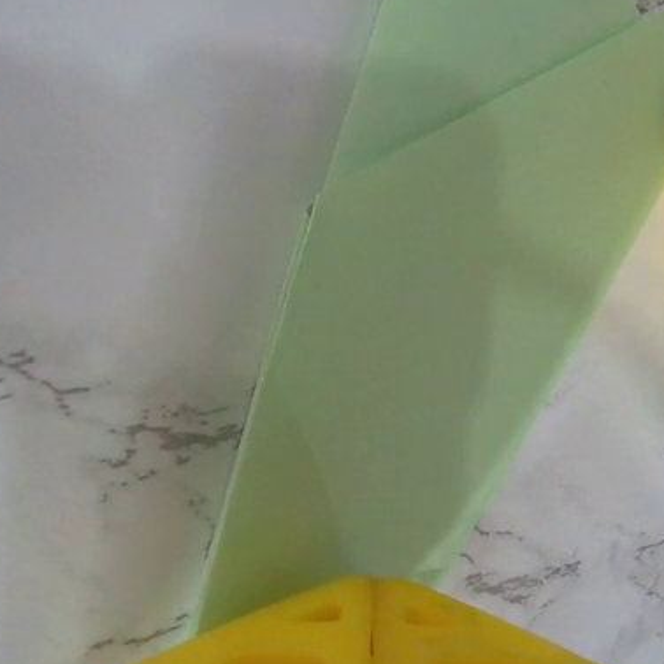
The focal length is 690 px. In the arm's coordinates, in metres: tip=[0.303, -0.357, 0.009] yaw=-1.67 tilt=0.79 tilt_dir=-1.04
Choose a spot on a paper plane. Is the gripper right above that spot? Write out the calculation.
Paper plane: pixel (455, 336)
Spot straight below the gripper: (365, 613)
Offset right in the image ≈ 0.016 m
Offset up in the image ≈ 0.039 m
Image right, in the arm's axes = (cos(yaw), sin(yaw)) = (cos(-1.67), sin(-1.67)) = (-0.099, -0.995)
Image up, in the arm's axes = (-sin(yaw), cos(yaw)) = (0.995, -0.099)
Move = offset right * image right + offset up * image up = 0.016 * (-0.099, -0.995) + 0.039 * (0.995, -0.099) = (0.037, -0.020) m
Goal = tip + move = (0.303, -0.357) + (0.037, -0.020) = (0.340, -0.377) m
Distance to move = sqrt(0.037^2 + (-0.020)^2) = 0.042 m
Lined up (within 0.02 m)? 0.042 >= 0.02, so no
